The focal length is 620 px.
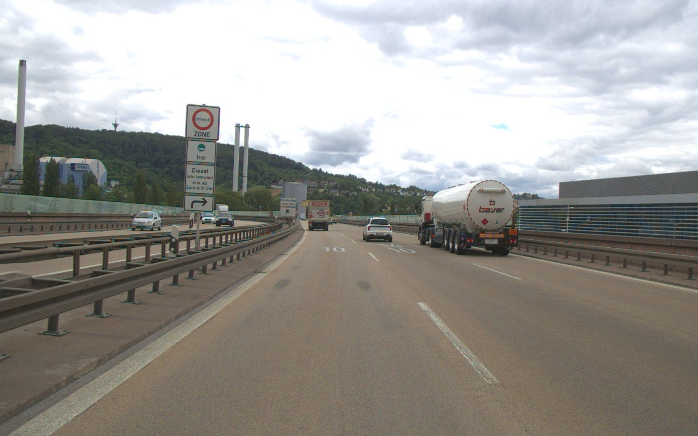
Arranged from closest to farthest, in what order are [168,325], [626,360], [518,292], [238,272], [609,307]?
[626,360], [168,325], [609,307], [518,292], [238,272]

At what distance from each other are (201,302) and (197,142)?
6017 mm

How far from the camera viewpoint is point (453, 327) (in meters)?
9.17

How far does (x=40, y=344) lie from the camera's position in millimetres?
6846

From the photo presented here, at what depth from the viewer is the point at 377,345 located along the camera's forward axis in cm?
784

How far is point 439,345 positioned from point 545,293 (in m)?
6.78

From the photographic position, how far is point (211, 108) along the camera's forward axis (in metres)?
16.0

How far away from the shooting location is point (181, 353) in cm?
717

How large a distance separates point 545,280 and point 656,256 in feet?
14.4

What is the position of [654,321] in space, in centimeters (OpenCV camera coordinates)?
(500, 161, 1005)

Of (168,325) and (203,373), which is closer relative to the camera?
(203,373)

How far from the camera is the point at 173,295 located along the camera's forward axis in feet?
37.4

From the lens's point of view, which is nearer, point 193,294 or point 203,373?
point 203,373

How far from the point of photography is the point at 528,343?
8061 mm

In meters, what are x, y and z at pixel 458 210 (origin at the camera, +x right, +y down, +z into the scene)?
(5.32, -0.36, 30.07)

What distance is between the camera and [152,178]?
15.8 meters

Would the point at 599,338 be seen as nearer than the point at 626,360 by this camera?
No

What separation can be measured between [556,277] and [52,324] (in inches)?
567

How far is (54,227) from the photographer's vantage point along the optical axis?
39.8 meters

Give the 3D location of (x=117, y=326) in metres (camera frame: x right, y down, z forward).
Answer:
(-3.01, 1.35, 8.11)

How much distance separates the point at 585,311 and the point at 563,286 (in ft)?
15.1

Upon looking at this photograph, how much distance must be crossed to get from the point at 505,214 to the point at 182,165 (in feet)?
53.2

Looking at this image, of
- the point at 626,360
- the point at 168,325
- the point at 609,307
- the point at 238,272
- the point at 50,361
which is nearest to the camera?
the point at 50,361
